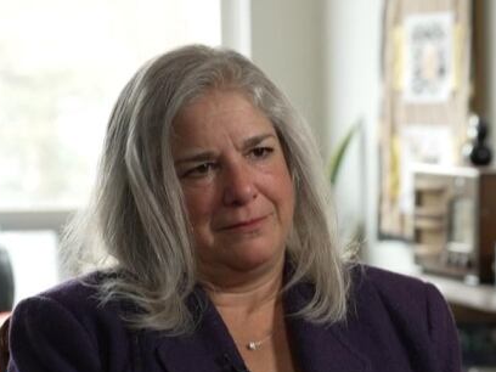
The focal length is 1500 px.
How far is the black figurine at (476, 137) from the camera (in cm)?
404.3
